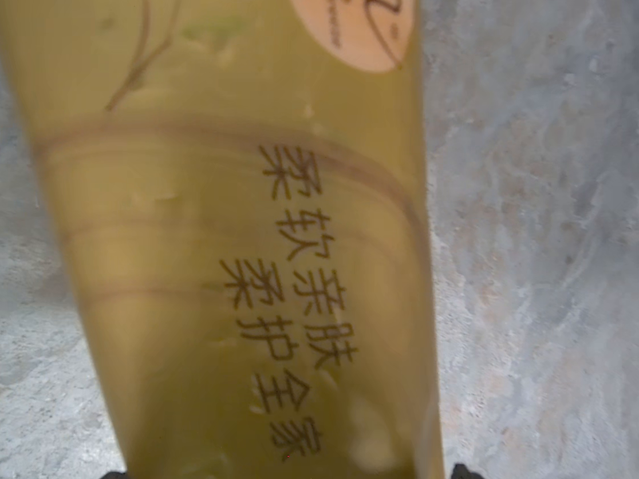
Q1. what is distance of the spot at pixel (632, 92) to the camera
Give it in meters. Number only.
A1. 0.204

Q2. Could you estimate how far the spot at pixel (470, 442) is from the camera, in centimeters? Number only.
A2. 20.1

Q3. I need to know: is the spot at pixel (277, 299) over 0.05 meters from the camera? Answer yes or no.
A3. Yes.

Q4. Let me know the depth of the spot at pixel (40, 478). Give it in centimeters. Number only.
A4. 12.6

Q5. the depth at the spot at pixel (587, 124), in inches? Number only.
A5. 7.8

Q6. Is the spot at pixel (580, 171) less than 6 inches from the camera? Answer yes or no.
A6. No.

